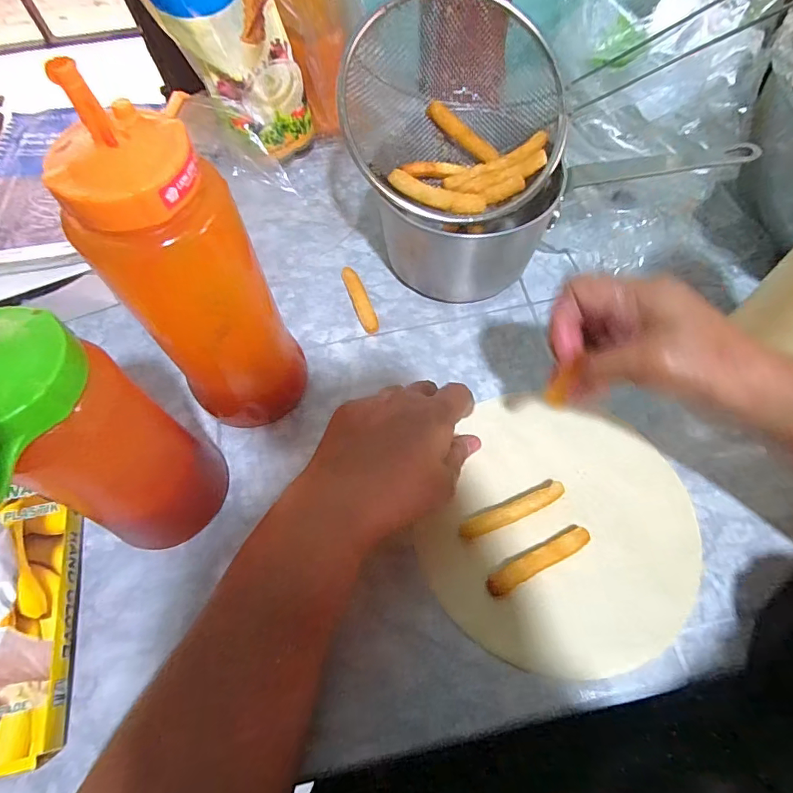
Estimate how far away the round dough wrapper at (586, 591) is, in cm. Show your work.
Opposite edges: (413, 539), (701, 539)
Actual size ≈ 19.6 cm
Size in pixels = 701 − 413 = 288 px
Focal length ≈ 460 px
Distance from the camera = focal length × actual size ÷ size in pixels = 460 × 19.6 ÷ 288 = 31.3 cm
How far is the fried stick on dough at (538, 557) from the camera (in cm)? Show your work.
Opposite edges: (487, 591), (586, 529)
Actual size ≈ 7.6 cm
Size in pixels = √((586 − 487)² + (591 − 529)²) = 117 px
Distance from the camera = focal length × actual size ÷ size in pixels = 460 × 7.6 ÷ 117 = 29.9 cm
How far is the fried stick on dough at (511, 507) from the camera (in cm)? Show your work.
Opposite edges: (458, 534), (563, 486)
Actual size ≈ 7.8 cm
Size in pixels = √((563 − 458)² + (534 − 486)²) = 115 px
Distance from the camera = focal length × actual size ÷ size in pixels = 460 × 7.8 ÷ 115 = 31.2 cm
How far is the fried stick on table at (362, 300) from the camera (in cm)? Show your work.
Opposite edges: (346, 267), (374, 334)
Actual size ≈ 6.5 cm
Size in pixels = √((374 − 346)² + (334 − 267)²) = 73 px
Distance from the camera = focal length × actual size ÷ size in pixels = 460 × 6.5 ÷ 73 = 41.0 cm
